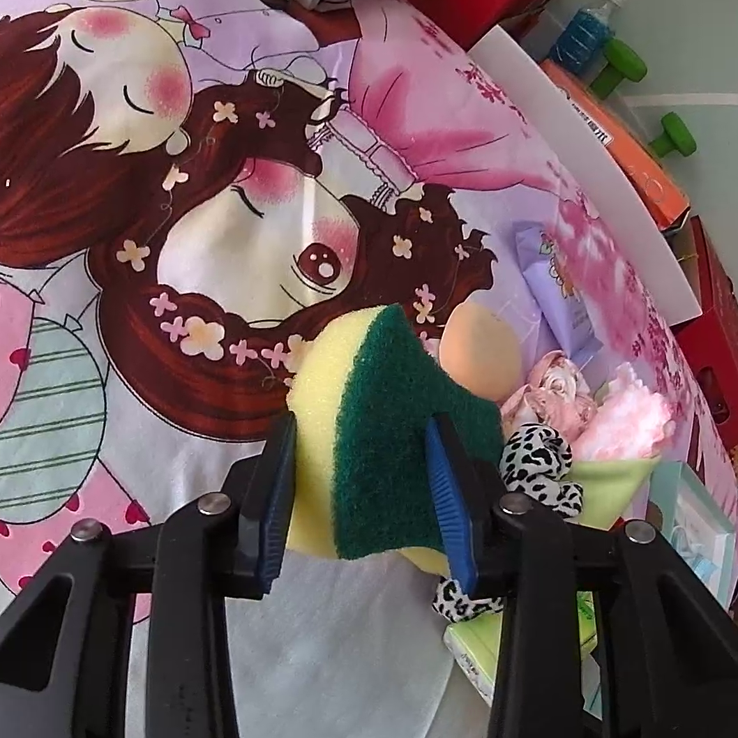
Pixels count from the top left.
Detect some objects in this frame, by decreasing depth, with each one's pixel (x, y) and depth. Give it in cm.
1. green dumbbell: [675, 136]; 47.7 cm
2. green dumbbell: [623, 63]; 44.2 cm
3. orange box: [667, 204]; 35.5 cm
4. purple tissue packet: [566, 314]; 24.1 cm
5. pink hair scrunchie: [556, 394]; 20.0 cm
6. beige makeup sponge: [478, 350]; 19.8 cm
7. leopard print scrunchie: [536, 459]; 14.5 cm

